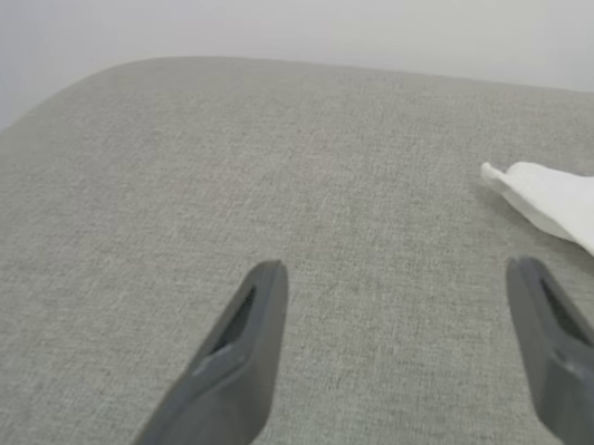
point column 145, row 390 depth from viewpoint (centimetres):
20
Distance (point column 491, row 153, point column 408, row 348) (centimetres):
14
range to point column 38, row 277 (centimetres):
26
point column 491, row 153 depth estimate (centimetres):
30
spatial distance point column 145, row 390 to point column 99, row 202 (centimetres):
12
